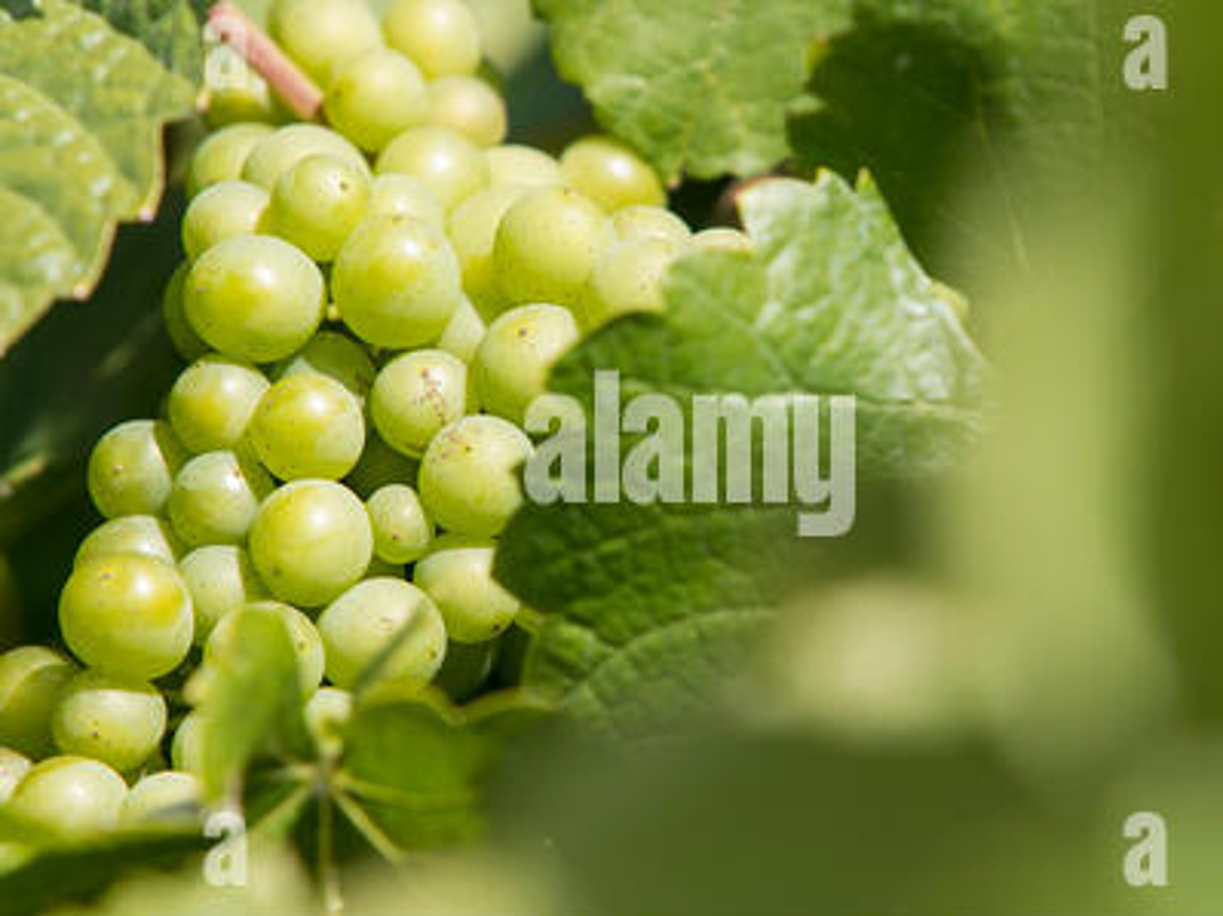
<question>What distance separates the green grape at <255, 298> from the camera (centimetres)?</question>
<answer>23.8 cm</answer>
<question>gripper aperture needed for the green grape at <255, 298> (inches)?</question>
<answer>0.5 in</answer>
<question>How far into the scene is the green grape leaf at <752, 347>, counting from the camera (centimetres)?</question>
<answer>21.9 cm</answer>
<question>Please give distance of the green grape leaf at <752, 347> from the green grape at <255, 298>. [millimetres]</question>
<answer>56 mm</answer>
